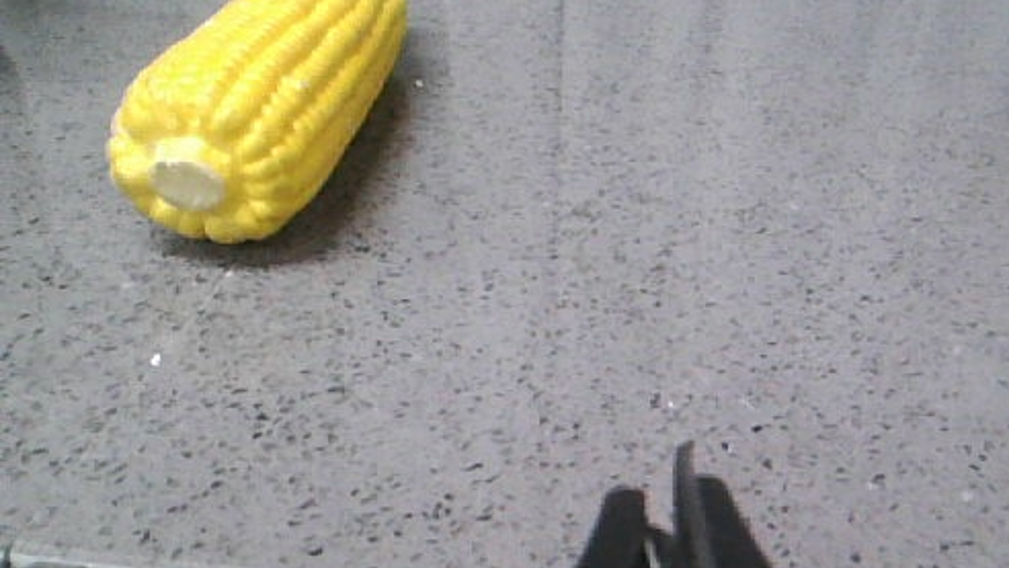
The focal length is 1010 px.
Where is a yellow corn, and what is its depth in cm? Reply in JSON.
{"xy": [234, 126], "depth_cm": 24.8}
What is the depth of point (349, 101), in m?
0.29
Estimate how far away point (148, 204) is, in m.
0.26
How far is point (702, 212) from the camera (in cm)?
30.9
